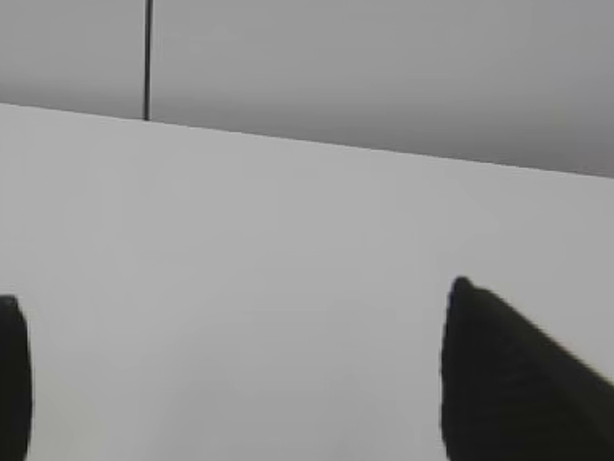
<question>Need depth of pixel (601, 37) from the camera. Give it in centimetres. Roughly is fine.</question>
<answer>Pixel (601, 37) sits about 59 centimetres away.</answer>
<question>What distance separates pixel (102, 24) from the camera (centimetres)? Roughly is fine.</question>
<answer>The depth is 55 centimetres.</answer>
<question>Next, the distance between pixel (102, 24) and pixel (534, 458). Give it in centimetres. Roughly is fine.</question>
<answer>Somewhere around 52 centimetres.</answer>
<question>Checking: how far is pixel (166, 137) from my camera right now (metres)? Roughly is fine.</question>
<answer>It's 0.56 metres away.</answer>
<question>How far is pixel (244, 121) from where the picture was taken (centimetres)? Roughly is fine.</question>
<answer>Somewhere near 61 centimetres.</answer>
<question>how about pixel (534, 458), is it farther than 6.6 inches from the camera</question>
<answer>No</answer>
